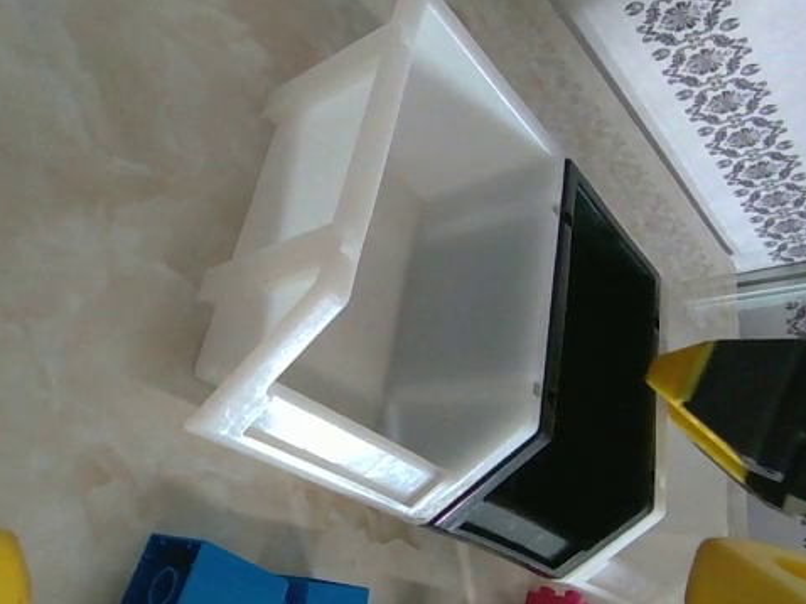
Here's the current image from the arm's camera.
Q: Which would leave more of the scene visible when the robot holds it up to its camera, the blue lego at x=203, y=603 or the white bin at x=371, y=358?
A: the blue lego
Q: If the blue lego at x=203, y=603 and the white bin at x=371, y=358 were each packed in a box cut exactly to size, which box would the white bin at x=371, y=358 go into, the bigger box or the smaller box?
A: the bigger box
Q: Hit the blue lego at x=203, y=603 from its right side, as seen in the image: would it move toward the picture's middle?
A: no
